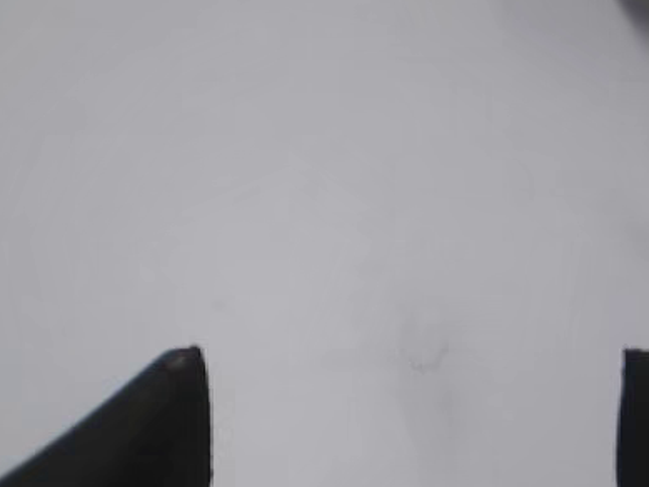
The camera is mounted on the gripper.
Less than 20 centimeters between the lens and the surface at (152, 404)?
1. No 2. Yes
2
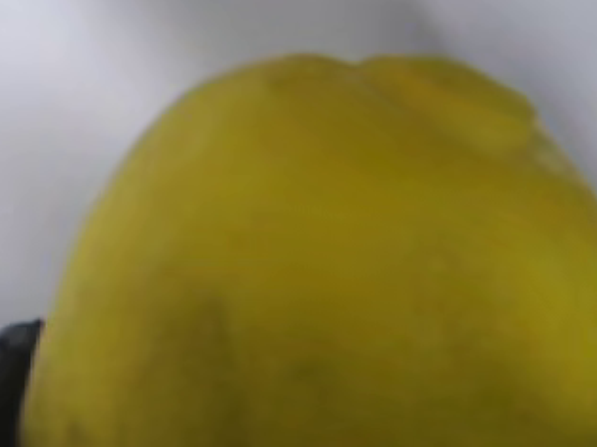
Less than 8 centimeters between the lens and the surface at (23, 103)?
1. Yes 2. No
2
